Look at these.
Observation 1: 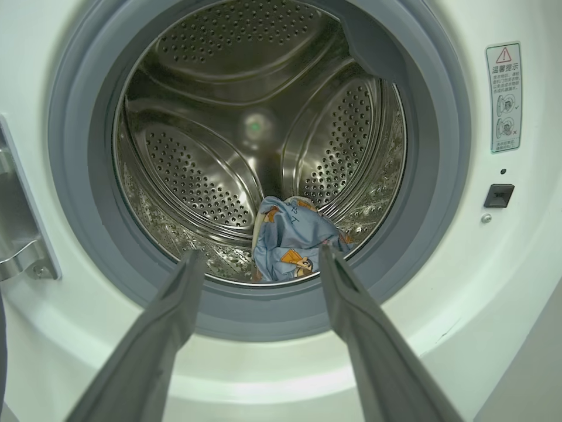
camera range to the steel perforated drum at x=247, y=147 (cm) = 53.6
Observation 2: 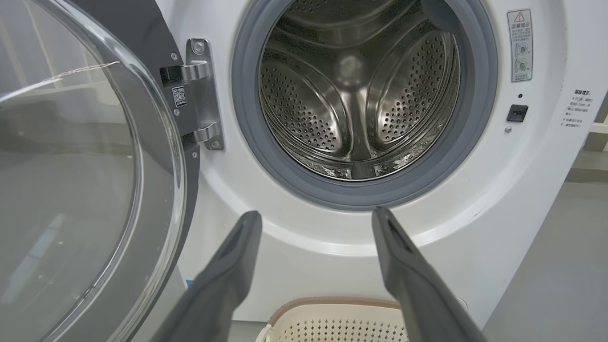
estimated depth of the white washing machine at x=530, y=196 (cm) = 36.5
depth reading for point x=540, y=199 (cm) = 36.5
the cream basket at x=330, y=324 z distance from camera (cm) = 48.3
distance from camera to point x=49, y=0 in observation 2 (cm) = 15.4
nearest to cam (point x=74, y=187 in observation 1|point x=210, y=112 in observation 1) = point x=74, y=187 in observation 1
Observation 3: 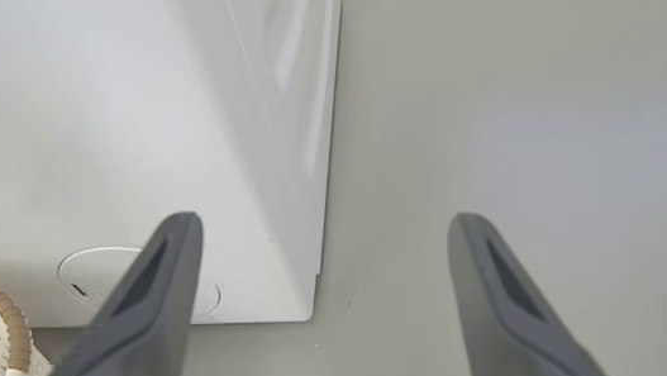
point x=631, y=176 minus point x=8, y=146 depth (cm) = 19.4
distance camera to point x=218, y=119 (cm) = 28.2
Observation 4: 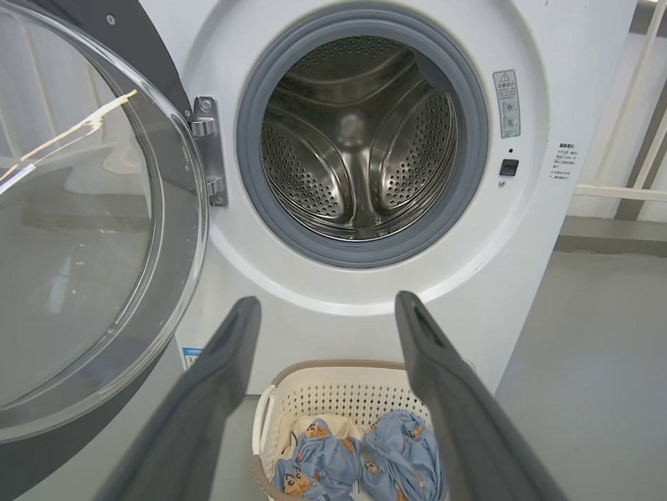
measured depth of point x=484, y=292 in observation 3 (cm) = 9.0
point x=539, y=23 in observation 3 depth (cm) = 62.3
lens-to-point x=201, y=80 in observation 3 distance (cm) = 26.2
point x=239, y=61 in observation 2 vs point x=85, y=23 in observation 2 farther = point x=239, y=61 in observation 2
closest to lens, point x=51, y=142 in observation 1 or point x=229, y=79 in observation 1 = point x=51, y=142 in observation 1
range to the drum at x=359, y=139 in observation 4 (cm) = 74.9
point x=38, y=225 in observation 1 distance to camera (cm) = 21.3
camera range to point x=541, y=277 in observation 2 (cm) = 66.0
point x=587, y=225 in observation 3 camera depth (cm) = 47.8
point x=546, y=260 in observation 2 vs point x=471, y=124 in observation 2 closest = point x=471, y=124 in observation 2
